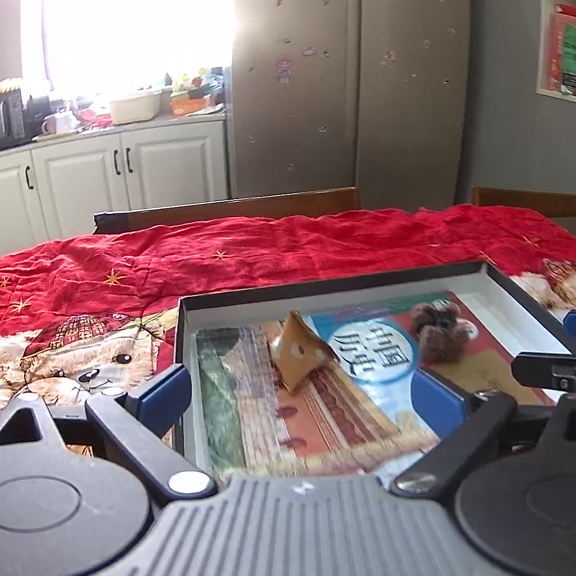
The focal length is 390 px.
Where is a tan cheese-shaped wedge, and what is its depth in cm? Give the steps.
Position in the image: (302, 356)
Edge pixels: (276, 366), (314, 333)
Size in the image = √((314 − 276)² + (366 − 333)²) = 50 px
True size ≈ 3.7 cm
Depth = focal length × true size / size in the image = 390 × 3.7 / 50 = 28.9 cm
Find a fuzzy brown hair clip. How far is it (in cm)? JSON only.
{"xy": [441, 334], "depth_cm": 29.7}
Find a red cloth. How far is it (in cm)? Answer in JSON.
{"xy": [256, 252], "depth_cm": 47.5}
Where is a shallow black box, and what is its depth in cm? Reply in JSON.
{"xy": [512, 317], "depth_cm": 35.2}
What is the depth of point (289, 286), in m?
0.353
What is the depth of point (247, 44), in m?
1.104
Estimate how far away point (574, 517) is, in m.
0.039
